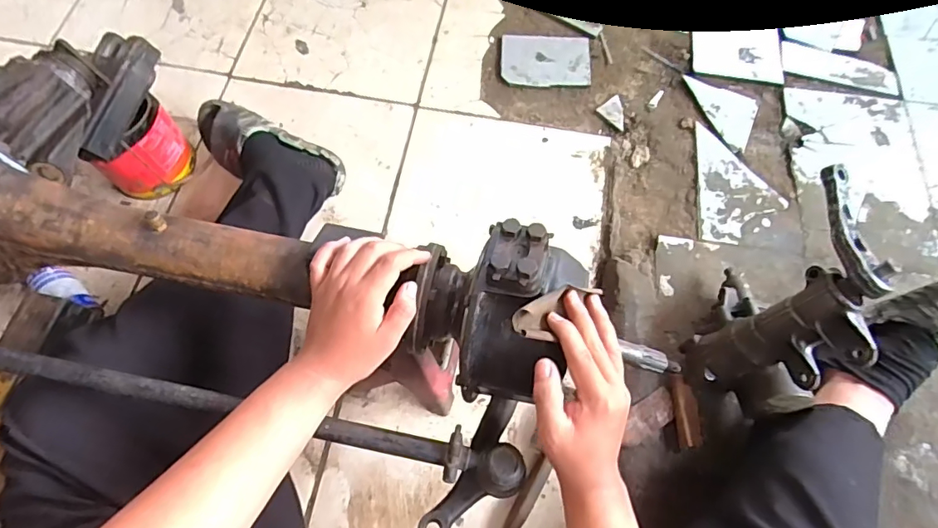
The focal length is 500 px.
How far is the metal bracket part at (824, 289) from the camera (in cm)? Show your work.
Edges: (846, 170), (686, 378)
Actual span ≈ 36.8 cm
Apparent span = √((846 − 686)² + (378 − 170)²) = 262 px
Depth = focal length × actual span / apparent span = 500 × 36.8 / 262 = 70.2 cm
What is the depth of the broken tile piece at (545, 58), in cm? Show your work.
Edges: (500, 60), (590, 63)
Actual span ≈ 19.5 cm
Apparent span = √((590 − 500)² + (63 − 60)²) = 90 px
Depth = focal length × actual span / apparent span = 500 × 19.5 / 90 = 108.3 cm
